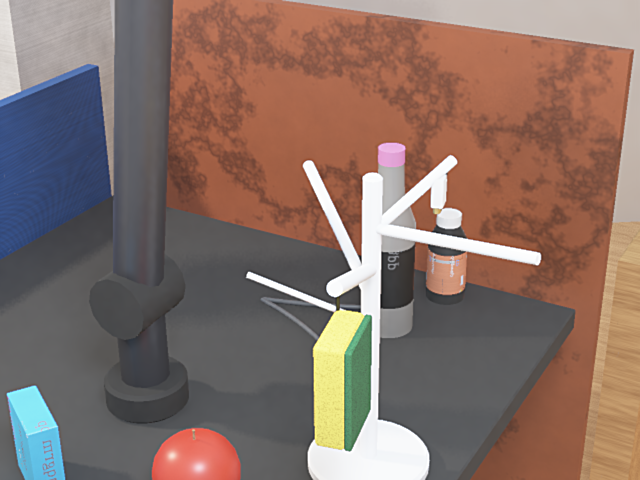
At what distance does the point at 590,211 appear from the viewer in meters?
1.374

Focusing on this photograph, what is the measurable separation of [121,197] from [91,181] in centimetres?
62.2

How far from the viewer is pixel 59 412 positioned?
117.0 cm

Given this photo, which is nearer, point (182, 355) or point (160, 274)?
point (160, 274)

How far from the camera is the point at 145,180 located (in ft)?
3.393

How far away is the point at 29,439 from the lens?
39.16 inches

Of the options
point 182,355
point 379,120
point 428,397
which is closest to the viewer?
point 428,397

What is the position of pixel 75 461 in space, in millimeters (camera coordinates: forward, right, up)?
(1096, -245, -222)

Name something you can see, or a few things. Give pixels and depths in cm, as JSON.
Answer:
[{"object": "plug", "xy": [438, 194], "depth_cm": 99.3}, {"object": "sponge", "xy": [342, 380], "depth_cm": 84.2}]

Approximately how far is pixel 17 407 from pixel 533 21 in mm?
2650

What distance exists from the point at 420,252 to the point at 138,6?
688mm

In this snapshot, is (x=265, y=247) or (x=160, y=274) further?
(x=265, y=247)

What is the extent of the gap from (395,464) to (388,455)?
0.015 meters

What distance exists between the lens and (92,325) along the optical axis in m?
1.330

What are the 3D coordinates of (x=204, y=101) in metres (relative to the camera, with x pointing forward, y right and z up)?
(1.612, -0.170, 0.204)

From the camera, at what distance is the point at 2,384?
1218mm

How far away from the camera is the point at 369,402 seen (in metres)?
0.912

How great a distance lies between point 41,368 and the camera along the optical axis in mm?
1246
